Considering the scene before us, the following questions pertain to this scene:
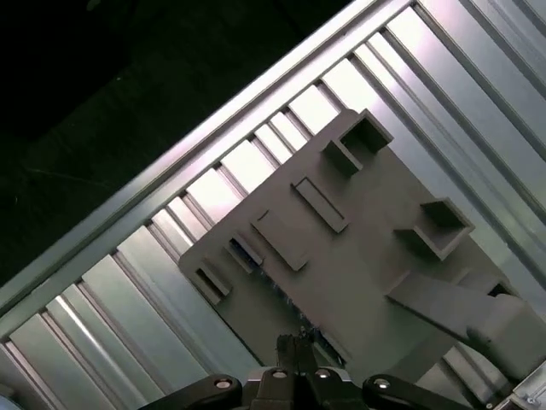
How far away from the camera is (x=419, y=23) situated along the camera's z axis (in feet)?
1.029

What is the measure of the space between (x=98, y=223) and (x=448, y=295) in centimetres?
28.1

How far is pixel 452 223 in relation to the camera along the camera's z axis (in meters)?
0.272

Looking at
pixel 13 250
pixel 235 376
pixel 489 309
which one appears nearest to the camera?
pixel 489 309

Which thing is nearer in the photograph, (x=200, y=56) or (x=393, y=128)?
(x=393, y=128)

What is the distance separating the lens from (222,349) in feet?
0.961

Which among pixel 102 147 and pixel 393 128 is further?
pixel 102 147

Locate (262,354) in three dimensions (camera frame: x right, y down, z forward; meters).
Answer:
(-0.009, 0.125, 0.290)

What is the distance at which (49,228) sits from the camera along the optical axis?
3.593 ft

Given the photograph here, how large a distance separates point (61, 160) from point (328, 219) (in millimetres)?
1118

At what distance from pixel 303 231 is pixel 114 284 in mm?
172

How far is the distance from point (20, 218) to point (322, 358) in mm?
1189

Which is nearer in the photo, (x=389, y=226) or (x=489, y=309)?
(x=489, y=309)

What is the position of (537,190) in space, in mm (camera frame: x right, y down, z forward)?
(243, -17, 307)

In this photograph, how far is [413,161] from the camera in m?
0.306

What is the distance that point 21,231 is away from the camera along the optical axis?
1.092 metres

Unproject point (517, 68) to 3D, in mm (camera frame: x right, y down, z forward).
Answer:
(229, -131, 312)

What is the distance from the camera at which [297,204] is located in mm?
296

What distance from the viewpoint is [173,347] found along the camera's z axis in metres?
0.292

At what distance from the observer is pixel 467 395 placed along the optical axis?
0.298m

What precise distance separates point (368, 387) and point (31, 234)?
4.217 ft

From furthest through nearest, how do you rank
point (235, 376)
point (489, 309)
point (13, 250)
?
point (13, 250), point (235, 376), point (489, 309)

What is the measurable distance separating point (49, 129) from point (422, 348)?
125.6 centimetres
